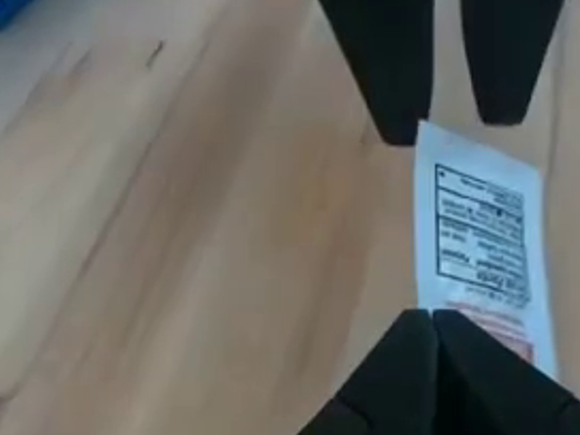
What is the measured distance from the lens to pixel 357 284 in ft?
0.56

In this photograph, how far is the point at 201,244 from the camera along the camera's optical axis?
0.622 feet

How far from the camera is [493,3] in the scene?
0.374 feet

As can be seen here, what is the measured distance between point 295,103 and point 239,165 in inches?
1.17

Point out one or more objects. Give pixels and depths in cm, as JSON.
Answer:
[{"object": "red-print packet", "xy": [478, 242], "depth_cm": 11.8}]

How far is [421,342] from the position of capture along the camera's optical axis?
0.09 m

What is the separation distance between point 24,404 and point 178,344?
0.121ft

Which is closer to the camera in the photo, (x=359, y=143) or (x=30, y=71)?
(x=359, y=143)

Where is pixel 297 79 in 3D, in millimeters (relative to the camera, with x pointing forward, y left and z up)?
(228, -3, 45)

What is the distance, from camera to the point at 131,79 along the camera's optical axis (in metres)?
0.24

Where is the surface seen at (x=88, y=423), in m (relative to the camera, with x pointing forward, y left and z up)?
(0.160, 0.045, -0.046)

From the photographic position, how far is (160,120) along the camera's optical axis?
22.7cm

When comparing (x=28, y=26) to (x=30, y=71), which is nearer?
(x=30, y=71)

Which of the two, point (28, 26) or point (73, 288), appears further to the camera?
point (28, 26)

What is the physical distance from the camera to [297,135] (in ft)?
0.69

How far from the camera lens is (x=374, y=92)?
0.13m

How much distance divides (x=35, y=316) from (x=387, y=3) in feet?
0.39

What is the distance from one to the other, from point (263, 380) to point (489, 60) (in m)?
0.09
